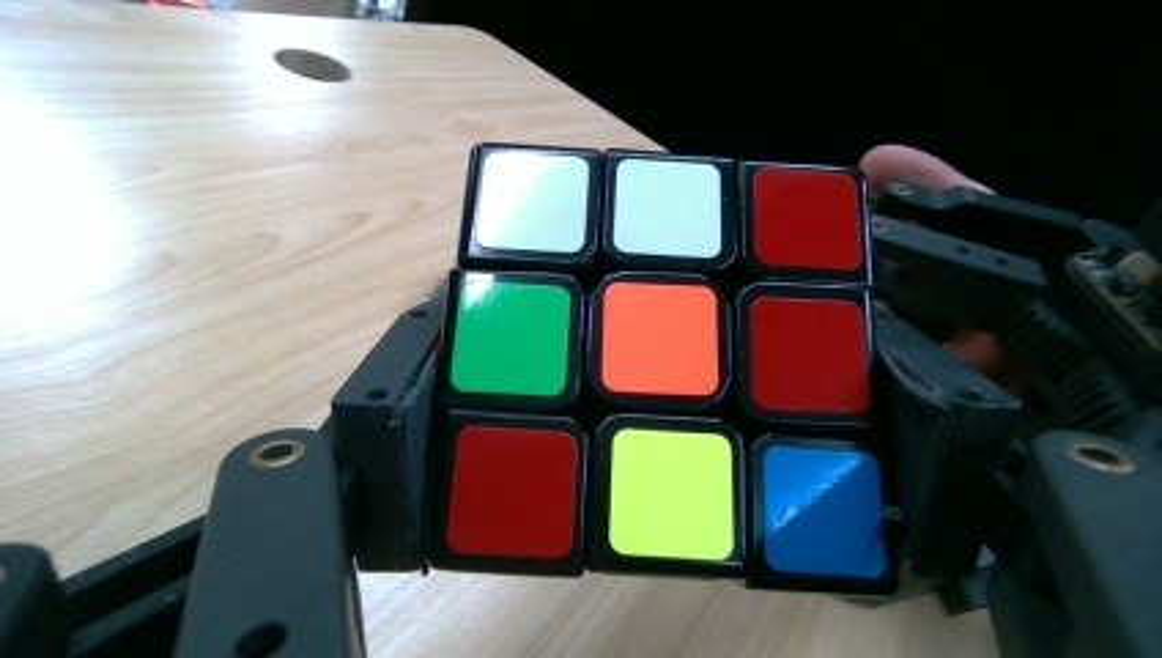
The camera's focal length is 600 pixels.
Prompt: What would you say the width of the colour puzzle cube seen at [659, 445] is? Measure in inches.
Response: 2.3in

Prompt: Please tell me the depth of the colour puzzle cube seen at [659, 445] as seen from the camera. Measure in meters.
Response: 0.079m

